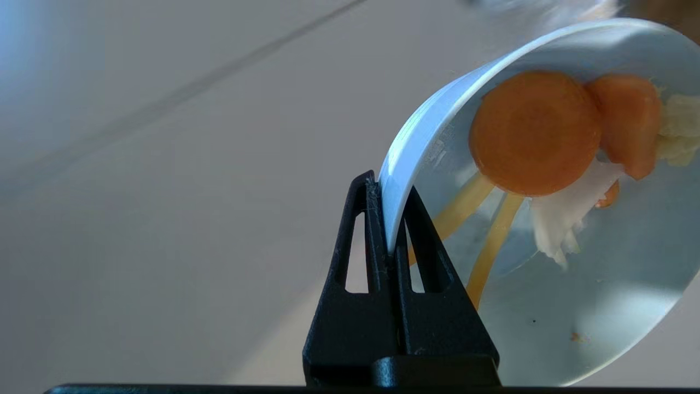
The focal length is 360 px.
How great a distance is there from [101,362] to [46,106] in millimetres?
260

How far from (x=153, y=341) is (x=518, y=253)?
26.2 centimetres

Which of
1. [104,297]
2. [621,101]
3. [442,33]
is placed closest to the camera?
[621,101]

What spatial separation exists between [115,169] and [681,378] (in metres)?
0.506

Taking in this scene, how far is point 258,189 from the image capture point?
0.325 metres

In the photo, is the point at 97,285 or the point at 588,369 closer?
the point at 588,369

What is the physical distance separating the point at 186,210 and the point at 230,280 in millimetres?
77

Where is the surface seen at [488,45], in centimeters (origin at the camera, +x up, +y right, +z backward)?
(19.3, 16.8, -43.4)

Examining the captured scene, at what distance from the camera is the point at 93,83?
364 mm

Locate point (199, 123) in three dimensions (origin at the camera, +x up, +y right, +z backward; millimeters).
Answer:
(79, -151, -352)

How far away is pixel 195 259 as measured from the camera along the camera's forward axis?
29.3 cm

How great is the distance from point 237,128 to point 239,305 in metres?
0.173

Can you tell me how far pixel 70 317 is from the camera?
0.871 feet

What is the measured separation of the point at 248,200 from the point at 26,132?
226mm

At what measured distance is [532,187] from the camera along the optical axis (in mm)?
169

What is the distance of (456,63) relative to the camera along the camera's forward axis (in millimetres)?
414

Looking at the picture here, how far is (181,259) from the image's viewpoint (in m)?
0.292

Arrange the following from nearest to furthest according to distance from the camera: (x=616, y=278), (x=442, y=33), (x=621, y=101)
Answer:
(x=621, y=101) < (x=616, y=278) < (x=442, y=33)

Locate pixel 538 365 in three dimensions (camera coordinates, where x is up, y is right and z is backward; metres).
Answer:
(-0.082, 0.093, -0.176)

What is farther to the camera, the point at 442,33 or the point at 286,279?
the point at 442,33

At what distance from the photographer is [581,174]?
17.2 cm

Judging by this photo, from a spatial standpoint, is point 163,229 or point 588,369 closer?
point 588,369

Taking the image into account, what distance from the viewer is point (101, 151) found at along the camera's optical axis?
330 mm
